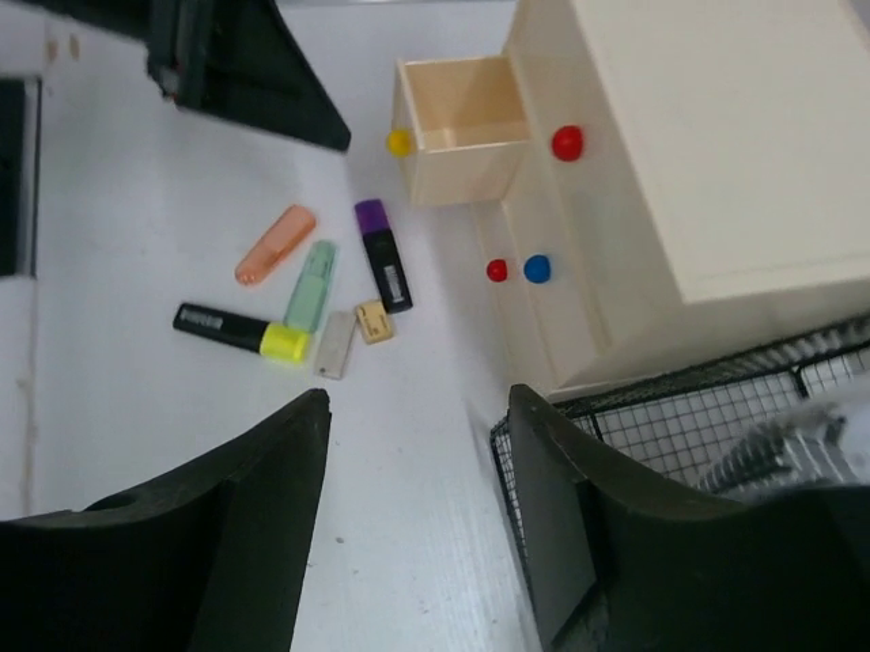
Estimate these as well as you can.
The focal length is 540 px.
Seen from the camera, does reaching the blue knob at pixel <538, 272> from its right put the hand between the orange highlighter at pixel <297, 223> and the blue knob at pixel <538, 272>? Answer: no
With sorted(objs, key=lambda o: -o.x), would the yellow cap at pixel <282, 342> appear after or before a detection at the image's centre column? Answer: after
A vertical line starts at the photo's centre and slides sideways. To cross the orange highlighter at pixel <297, 223> before reaching a side edge, which way should it slide, right or left? Answer: left
Sorting by position in the frame with the lowest in the image listed first, which of the purple-capped black highlighter at pixel <378, 241> or the yellow cap at pixel <282, 342> comes first? Answer: the yellow cap
